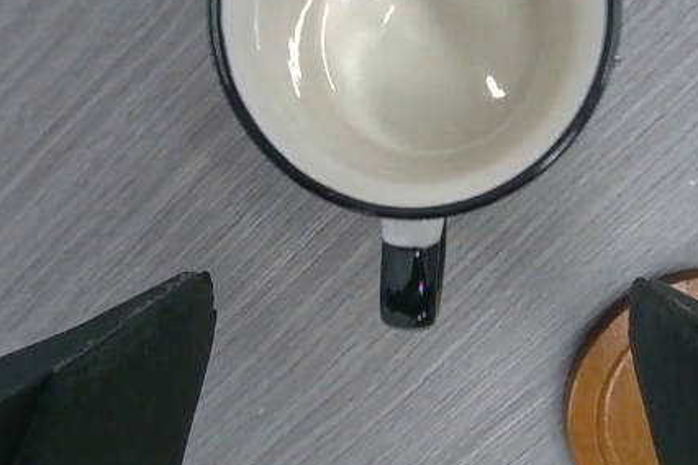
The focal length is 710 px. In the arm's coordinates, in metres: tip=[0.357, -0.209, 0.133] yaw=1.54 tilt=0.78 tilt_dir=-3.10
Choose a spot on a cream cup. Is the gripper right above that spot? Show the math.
Cream cup: at (416, 4)
Spot straight below the gripper: (425, 272)
Gap right in the picture ≈ -0.002 m
Gap up in the picture ≈ 0.061 m
Picture right, in the arm's axes = (cos(yaw), sin(yaw)) = (cos(1.54), sin(1.54)) = (0.031, 1.000)
Picture up, in the arm's axes = (-sin(yaw), cos(yaw)) = (-1.000, 0.031)
Move = gap right * picture right + gap up * picture up = -0.002 * (0.031, 1.000) + 0.061 * (-1.000, 0.031) = (-0.061, 0.000) m
New position = tip + move = (0.357, -0.209) + (-0.061, 0.000) = (0.296, -0.209) m
Length of the move = sqrt((-0.061)^2 + 0.000^2) = 0.061 m
Lined up (within 0.02 m)? 0.061 >= 0.02, so no
